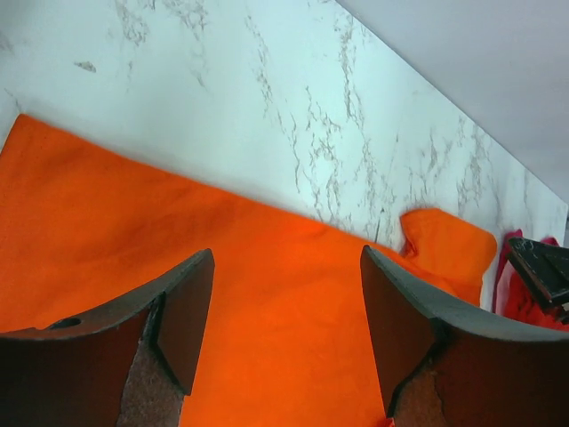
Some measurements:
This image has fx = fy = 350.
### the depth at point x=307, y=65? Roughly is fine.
0.32 m

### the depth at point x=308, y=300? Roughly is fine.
0.32 m

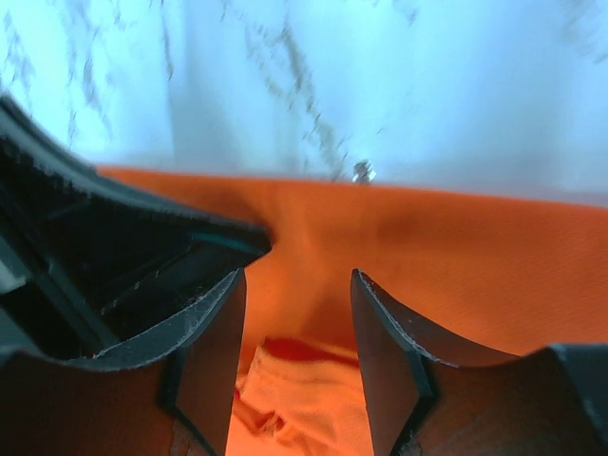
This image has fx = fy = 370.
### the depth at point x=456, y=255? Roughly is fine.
0.14 m

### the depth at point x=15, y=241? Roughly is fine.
0.11 m

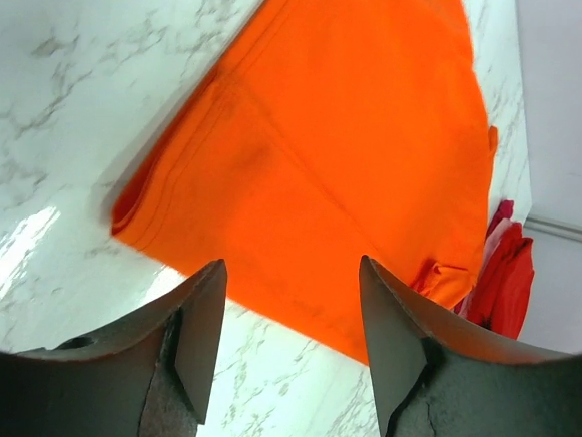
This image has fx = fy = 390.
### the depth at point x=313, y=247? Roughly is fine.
0.32 m

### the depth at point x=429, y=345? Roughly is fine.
0.07 m

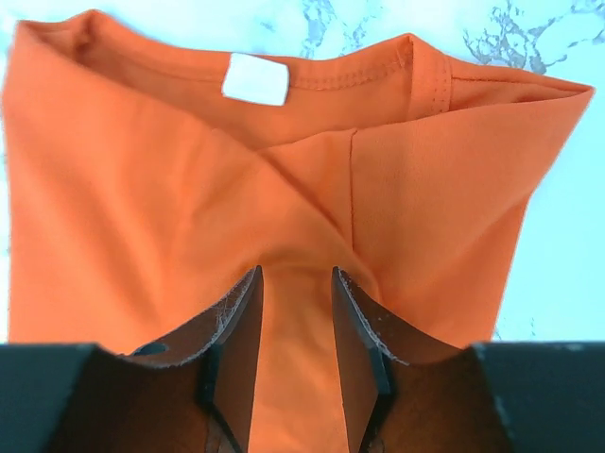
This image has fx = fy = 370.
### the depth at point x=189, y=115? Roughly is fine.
0.15 m

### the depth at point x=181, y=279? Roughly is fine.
0.16 m

